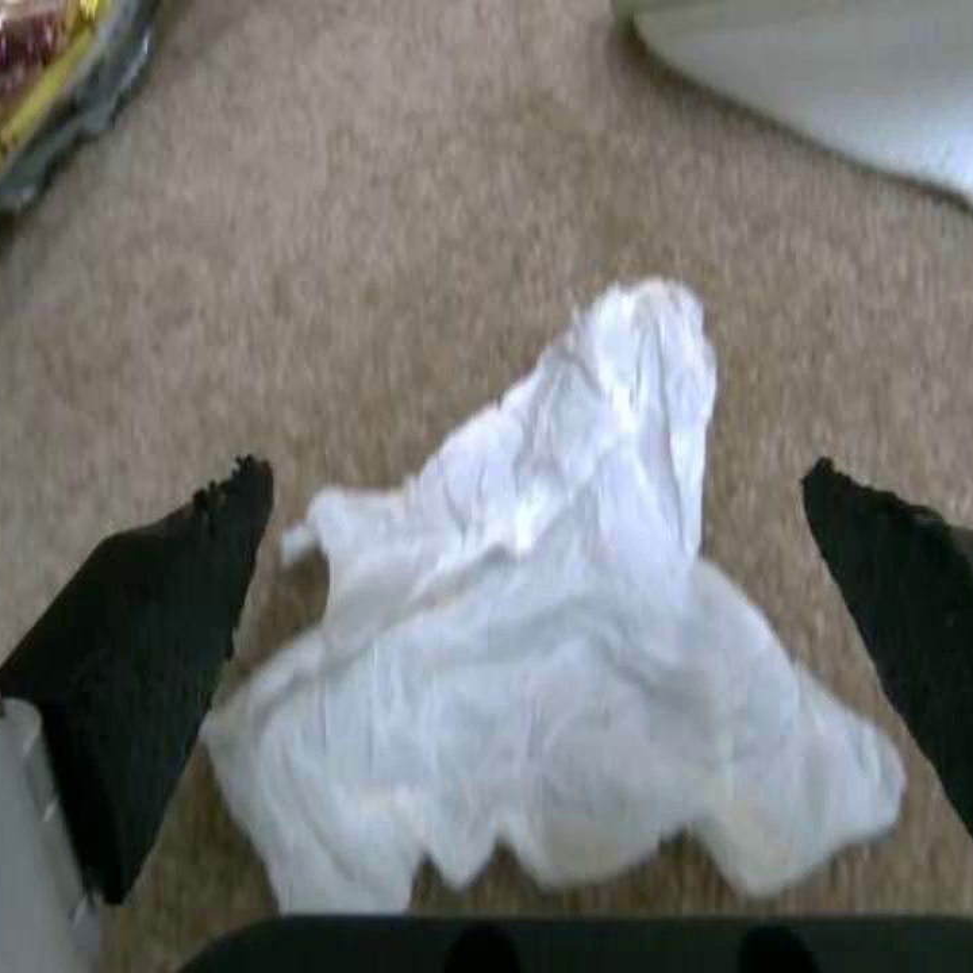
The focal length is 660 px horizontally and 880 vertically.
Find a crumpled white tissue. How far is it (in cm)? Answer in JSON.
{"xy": [554, 623], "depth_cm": 12.6}
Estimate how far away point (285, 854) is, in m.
0.115
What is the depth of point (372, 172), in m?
0.199
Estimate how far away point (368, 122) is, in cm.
20.9
